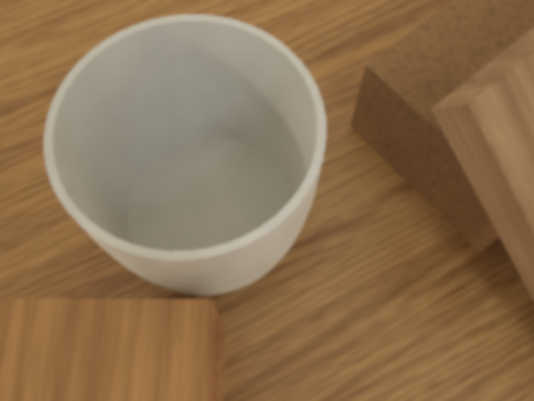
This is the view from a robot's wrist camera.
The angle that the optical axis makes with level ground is 67 degrees.
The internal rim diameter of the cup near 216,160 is 7.9 centimeters.
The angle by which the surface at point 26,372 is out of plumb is 90 degrees.
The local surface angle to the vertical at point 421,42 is 90 degrees.
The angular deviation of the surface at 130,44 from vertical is 1 degree.
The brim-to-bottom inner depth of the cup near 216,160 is 6.6 centimeters.
